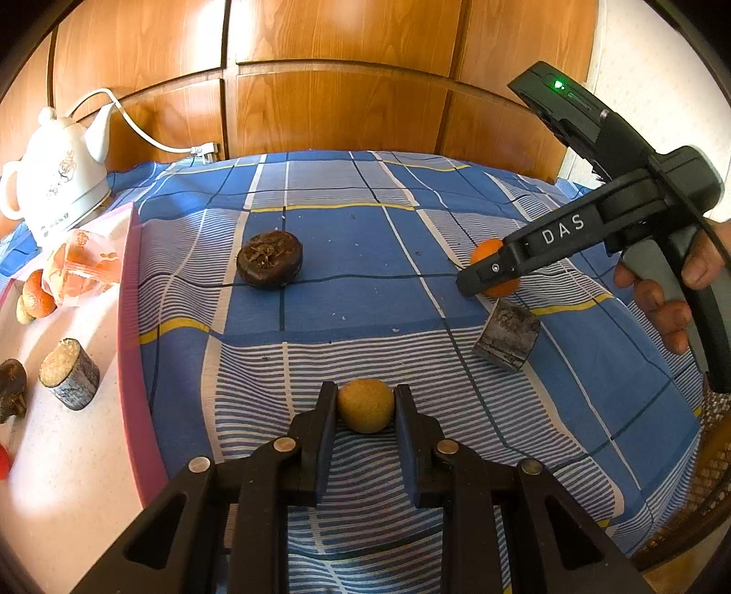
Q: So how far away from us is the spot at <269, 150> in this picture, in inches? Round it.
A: About 16 inches
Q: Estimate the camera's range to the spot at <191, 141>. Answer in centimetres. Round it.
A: About 34 centimetres
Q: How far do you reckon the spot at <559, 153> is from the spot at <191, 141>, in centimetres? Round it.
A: About 82 centimetres
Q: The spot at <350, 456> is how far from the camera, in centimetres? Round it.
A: About 11 centimetres
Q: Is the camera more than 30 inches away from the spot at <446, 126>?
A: No
